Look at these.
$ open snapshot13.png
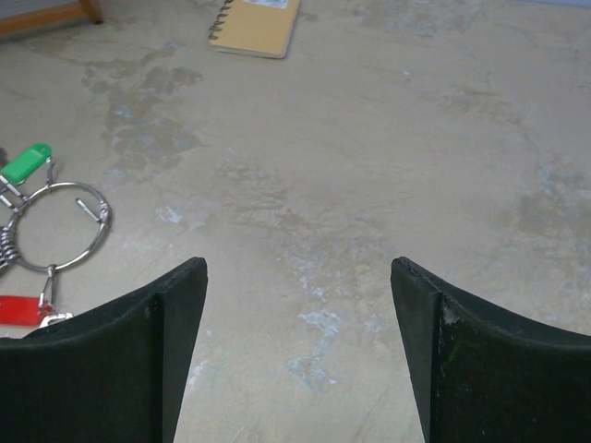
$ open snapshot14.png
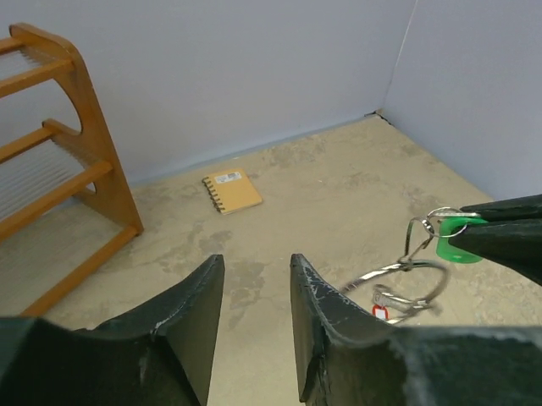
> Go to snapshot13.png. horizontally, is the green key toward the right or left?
Left.
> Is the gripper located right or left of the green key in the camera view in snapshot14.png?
Left.
